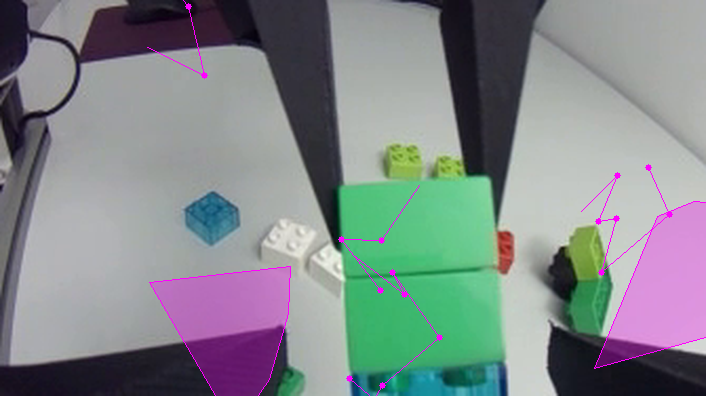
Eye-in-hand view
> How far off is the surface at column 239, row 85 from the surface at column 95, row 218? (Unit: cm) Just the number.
26.2
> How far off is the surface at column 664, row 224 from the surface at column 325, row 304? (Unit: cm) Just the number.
39.7
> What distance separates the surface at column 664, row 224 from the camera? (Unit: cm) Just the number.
46.1
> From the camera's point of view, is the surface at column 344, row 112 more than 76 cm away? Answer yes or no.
No.
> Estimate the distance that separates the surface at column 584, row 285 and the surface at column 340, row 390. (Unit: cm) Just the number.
19.9
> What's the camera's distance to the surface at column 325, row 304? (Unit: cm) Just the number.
33.0
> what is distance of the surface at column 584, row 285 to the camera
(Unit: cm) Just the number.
33.1
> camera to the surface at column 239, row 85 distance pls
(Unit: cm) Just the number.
56.3
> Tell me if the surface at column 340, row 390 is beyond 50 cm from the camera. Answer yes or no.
No.
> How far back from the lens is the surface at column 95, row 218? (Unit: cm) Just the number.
36.4
